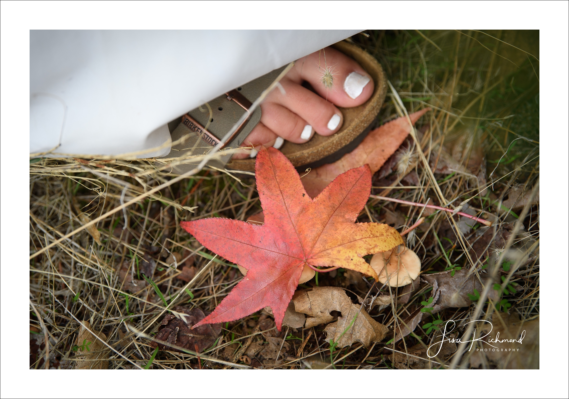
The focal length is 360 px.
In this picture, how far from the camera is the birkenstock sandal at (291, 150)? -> 8.3 inches.
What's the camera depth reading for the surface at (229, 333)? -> 7.5 inches.
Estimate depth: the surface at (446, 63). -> 8.4 inches.
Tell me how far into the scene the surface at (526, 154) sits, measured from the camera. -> 7.3 inches.
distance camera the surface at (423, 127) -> 8.4 inches.
